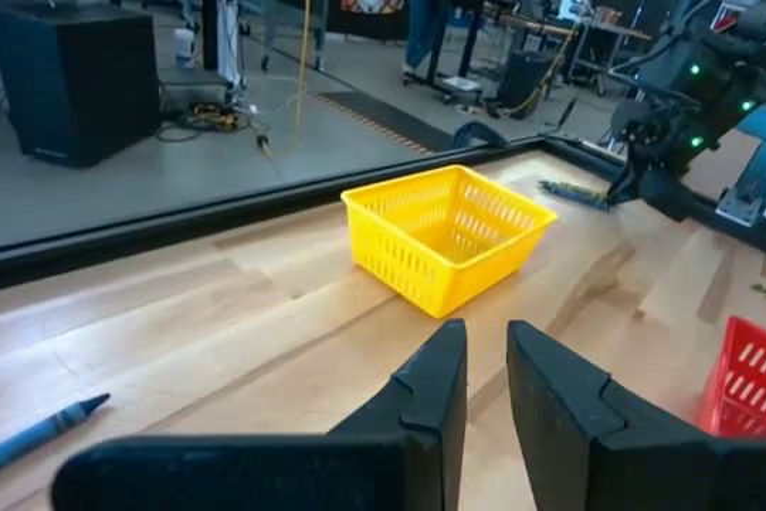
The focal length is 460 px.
Q1. Swinging the camera to the right, is the blue crayon at pixel 53,426 lost from view earlier or later than the middle of the current shot?
A1. earlier

Q2. In the camera view, is neither 'the gripper is left of the blue crayon at pixel 53,426' nor 'the blue crayon at pixel 53,426 is right of the gripper' false?
A2. no

